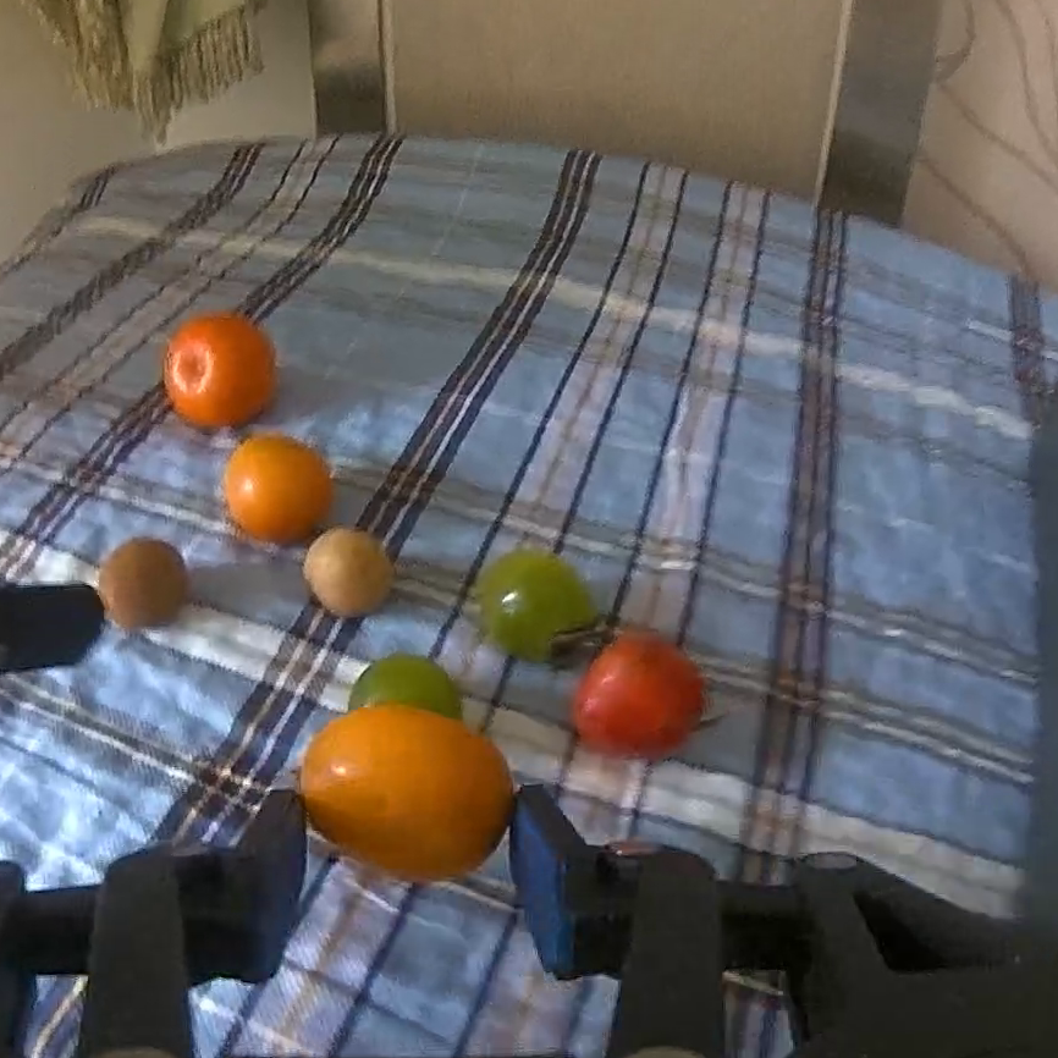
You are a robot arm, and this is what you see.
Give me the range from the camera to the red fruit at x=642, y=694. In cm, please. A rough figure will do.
20 centimeters
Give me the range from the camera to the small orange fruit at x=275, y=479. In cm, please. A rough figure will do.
25 centimeters
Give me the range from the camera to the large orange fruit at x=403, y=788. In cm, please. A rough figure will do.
13 centimeters
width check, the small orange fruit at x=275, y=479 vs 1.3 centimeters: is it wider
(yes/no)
yes
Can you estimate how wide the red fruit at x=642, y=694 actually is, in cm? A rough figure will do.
3 centimeters
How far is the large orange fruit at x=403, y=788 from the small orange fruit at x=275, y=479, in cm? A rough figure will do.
14 centimeters
